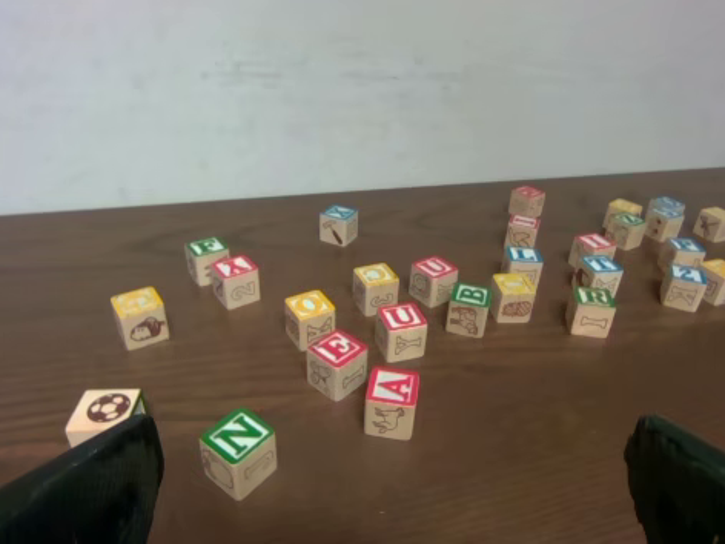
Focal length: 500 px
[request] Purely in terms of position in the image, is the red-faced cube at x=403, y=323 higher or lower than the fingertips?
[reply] Higher.
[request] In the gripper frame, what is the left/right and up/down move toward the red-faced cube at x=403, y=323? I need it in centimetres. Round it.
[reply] Right by 1 cm and down by 12 cm.
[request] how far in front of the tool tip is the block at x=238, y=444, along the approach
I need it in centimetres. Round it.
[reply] 12 cm.
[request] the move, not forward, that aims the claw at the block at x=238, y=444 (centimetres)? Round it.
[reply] Left by 8 cm and down by 13 cm.
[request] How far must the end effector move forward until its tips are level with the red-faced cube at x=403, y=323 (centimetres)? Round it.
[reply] 23 cm.
